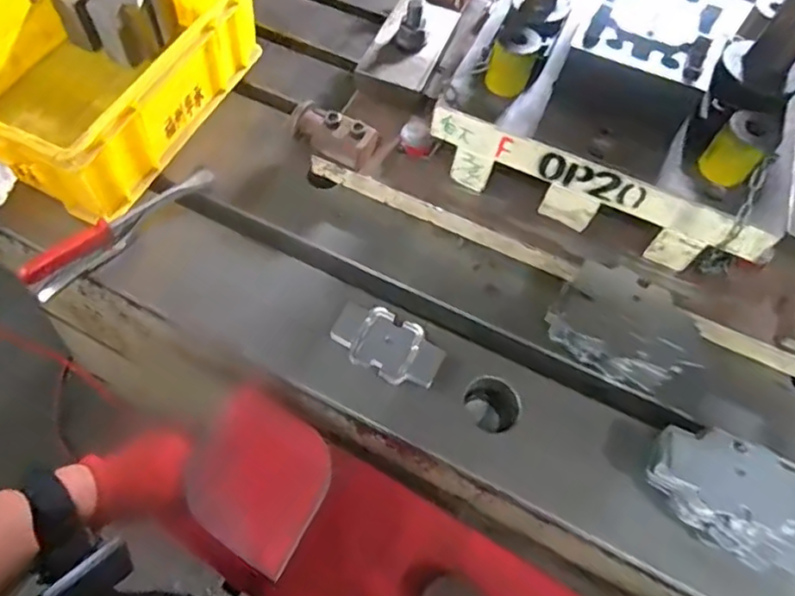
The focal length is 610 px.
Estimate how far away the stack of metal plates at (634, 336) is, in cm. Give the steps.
Endpoints: (579, 272), (703, 368)
Actual size ≈ 14.6 cm
Size in the image = √((703 - 579)² + (368 - 272)²) = 157 px
Depth = focal length × actual size / size in the image = 610 × 14.6 / 157 = 56.7 cm
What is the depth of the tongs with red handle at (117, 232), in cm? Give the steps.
Endpoints: (27, 288), (207, 170)
Actual size ≈ 22.5 cm
Size in the image = √((207 - 27)² + (288 - 170)²) = 215 px
Depth = focal length × actual size / size in the image = 610 × 22.5 / 215 = 63.8 cm
